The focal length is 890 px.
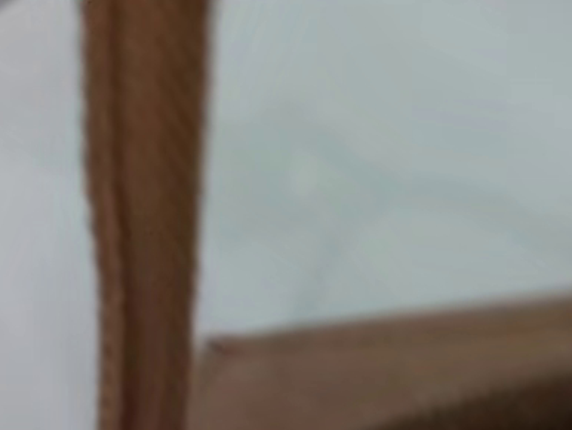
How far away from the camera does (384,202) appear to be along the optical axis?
434 millimetres

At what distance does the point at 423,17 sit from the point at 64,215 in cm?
23.9

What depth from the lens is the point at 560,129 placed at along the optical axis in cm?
42.3

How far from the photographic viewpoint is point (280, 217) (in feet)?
1.49

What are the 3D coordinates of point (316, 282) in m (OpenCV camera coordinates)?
(0.014, 0.031, 0.418)

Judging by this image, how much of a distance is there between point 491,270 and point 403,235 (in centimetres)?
4.6

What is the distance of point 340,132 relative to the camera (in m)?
0.48

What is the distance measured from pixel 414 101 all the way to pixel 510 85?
49 millimetres

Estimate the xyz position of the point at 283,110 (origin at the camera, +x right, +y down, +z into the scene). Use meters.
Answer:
(-0.001, -0.060, 0.509)

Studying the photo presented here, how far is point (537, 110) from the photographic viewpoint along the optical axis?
1.430ft

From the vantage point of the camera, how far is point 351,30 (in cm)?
53.3

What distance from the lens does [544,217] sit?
0.40 metres

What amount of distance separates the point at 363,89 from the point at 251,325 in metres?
0.15

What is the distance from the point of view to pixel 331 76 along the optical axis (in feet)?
1.68

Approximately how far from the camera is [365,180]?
1.472 feet

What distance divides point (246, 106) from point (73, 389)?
0.629ft

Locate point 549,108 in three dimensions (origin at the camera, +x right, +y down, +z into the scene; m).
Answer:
(0.124, -0.050, 0.434)
